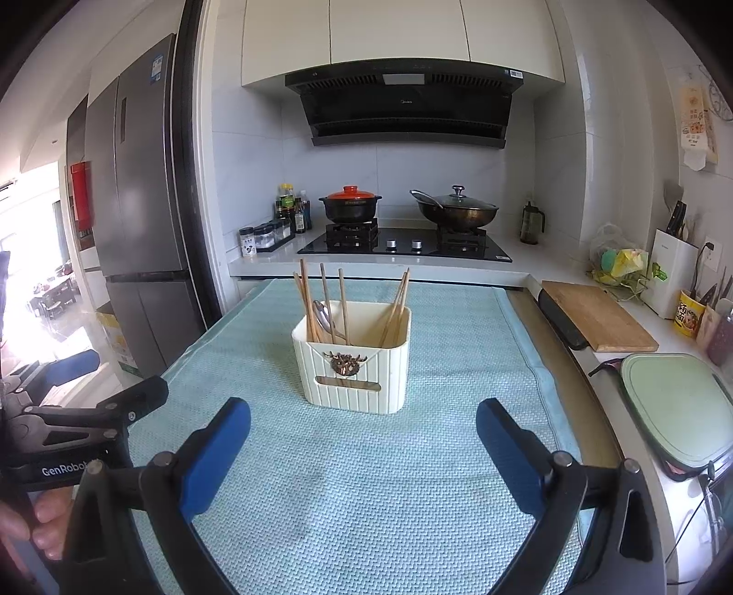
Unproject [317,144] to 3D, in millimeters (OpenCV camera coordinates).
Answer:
(-210, -815, 1142)

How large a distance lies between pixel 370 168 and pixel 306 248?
567 mm

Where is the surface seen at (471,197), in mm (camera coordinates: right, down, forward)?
(524, -576, 1197)

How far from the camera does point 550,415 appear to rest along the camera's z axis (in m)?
0.367

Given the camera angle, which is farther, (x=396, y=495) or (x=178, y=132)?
(x=178, y=132)

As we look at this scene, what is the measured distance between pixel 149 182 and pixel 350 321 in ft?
3.357

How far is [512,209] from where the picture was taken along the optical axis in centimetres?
117.2

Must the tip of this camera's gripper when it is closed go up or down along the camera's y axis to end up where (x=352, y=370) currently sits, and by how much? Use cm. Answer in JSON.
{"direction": "down", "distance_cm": 3.7}

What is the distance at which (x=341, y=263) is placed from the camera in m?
0.869

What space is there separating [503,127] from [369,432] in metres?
1.261

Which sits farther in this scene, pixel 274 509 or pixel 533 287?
pixel 533 287

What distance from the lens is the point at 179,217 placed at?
815 mm

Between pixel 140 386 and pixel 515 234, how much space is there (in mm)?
1493

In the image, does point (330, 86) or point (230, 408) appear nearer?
point (230, 408)

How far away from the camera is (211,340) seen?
608 millimetres

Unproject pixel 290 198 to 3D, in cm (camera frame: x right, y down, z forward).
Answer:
(-34.5, -56.7, 123.6)

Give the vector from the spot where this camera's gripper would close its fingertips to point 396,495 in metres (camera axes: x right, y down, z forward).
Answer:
(0.041, 0.182, 0.162)

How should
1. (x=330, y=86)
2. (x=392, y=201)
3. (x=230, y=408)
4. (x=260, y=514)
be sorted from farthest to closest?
(x=392, y=201)
(x=330, y=86)
(x=260, y=514)
(x=230, y=408)

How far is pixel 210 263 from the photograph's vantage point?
2.899ft

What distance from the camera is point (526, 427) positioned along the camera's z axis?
14.14 inches

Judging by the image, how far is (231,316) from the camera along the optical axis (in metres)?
0.709

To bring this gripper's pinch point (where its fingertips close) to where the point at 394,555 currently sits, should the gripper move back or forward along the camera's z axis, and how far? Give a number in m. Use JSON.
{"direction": "forward", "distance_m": 0.091}

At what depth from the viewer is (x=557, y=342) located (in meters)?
0.542

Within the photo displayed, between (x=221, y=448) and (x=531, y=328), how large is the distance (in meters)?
0.693

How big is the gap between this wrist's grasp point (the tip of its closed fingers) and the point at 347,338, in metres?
0.332

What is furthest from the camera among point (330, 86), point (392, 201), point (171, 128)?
point (392, 201)

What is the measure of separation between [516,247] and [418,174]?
57.3 centimetres
